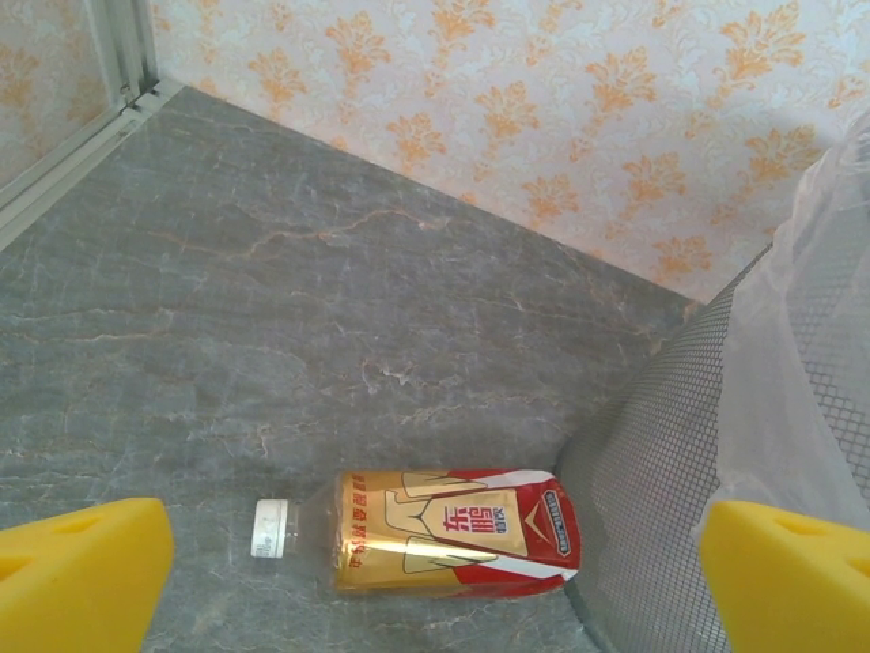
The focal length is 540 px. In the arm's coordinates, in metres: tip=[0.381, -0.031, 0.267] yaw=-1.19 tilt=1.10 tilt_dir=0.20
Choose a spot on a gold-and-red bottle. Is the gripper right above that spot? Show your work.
Gold-and-red bottle: at (456, 533)
Spot straight below the gripper: (293, 645)
Offset right in the image: about 0.074 m
Offset up in the image: about 0.049 m
Image right, in the arm's axes = (cos(yaw), sin(yaw)) = (cos(-1.19), sin(-1.19)) = (0.372, -0.928)
Image up, in the arm's axes = (-sin(yaw), cos(yaw)) = (0.928, 0.372)
Move = offset right * image right + offset up * image up = 0.074 * (0.372, -0.928) + 0.049 * (0.928, 0.372) = (0.073, -0.050) m
New position = tip + move = (0.381, -0.031) + (0.073, -0.050) = (0.454, -0.081) m
Length of the move = sqrt(0.073^2 + (-0.050)^2) = 0.088 m
Lined up (within 0.02 m)? 0.088 >= 0.02, so no
